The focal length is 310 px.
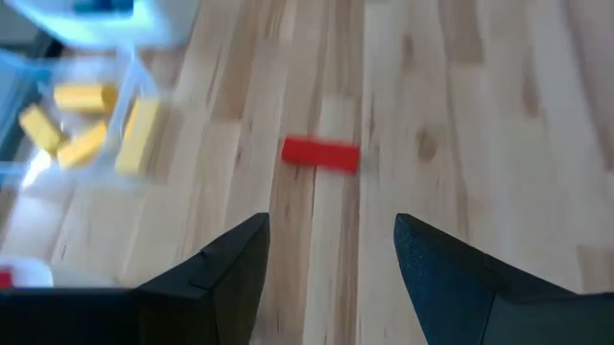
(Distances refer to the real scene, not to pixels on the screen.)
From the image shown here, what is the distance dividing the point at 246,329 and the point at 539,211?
30.0cm

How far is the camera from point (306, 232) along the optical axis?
0.297 meters

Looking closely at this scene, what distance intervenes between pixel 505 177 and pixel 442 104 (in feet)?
0.314

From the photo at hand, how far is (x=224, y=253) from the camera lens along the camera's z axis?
2.87 inches

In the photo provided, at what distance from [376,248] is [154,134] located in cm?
26.9

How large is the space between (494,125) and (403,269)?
27.7 centimetres

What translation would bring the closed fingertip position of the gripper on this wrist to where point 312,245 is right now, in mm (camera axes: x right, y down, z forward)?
(-7, 47, 182)

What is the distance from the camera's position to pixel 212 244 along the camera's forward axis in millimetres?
78

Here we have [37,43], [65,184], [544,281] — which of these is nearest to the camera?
[544,281]

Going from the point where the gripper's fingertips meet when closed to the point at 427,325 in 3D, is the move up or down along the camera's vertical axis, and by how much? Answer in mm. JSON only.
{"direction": "down", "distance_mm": 23}

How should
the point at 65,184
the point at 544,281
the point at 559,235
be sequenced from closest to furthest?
the point at 544,281 < the point at 559,235 < the point at 65,184

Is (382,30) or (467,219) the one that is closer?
(467,219)

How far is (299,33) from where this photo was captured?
1.274ft

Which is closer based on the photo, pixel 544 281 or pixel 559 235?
pixel 544 281

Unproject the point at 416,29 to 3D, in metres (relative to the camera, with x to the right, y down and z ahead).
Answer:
(0.129, -0.175, 0.369)

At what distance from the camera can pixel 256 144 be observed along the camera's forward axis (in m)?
0.338

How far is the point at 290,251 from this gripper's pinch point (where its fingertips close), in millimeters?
192

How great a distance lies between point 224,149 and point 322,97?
124mm

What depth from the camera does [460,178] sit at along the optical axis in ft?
0.974

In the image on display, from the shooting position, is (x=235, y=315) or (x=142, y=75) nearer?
(x=235, y=315)

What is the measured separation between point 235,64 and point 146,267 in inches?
9.87

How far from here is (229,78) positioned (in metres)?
0.376

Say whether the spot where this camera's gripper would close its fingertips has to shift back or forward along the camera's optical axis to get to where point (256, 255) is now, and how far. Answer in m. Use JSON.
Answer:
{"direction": "back", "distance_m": 0.026}

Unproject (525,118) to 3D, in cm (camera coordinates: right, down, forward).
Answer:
(21.9, -5.8, 31.1)

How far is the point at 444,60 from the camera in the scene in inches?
13.69

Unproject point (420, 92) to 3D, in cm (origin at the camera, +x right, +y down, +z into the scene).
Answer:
(12.1, -9.0, 33.7)

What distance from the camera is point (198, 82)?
37.9cm
